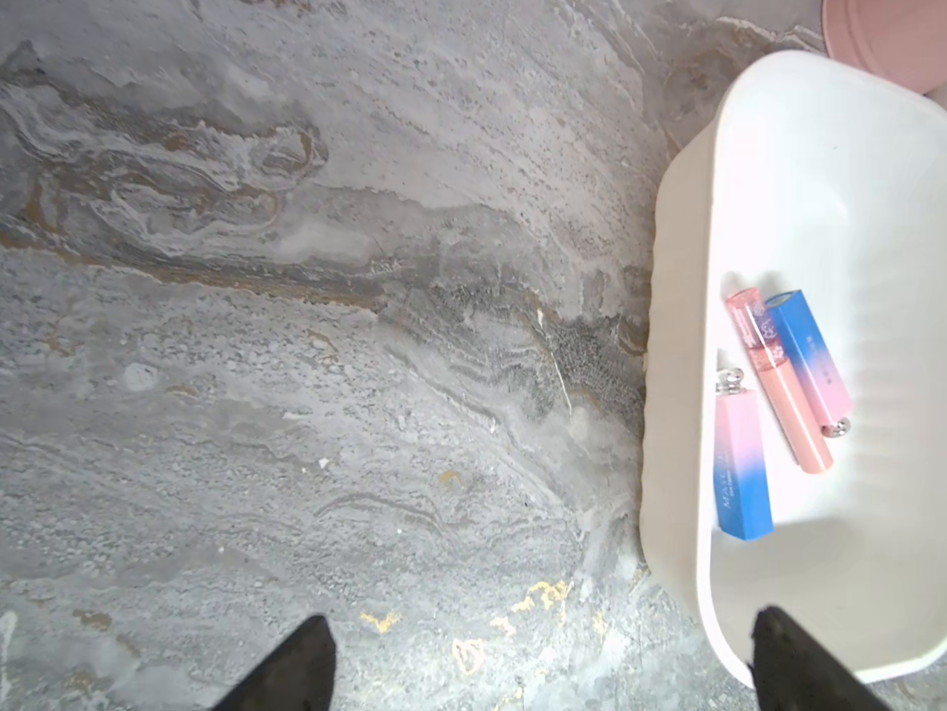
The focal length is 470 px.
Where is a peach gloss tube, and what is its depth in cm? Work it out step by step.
Position in the image: (773, 366)
Opposite edges: (740, 292), (820, 472)
Size in the image = √((820 - 740)² + (472 - 292)²) = 197 px
True size ≈ 10.3 cm
Distance = focal length × true size / size in the image = 470 × 10.3 / 197 = 24.6 cm
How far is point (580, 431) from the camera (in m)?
0.229
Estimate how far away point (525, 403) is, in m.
0.220
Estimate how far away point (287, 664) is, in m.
0.077
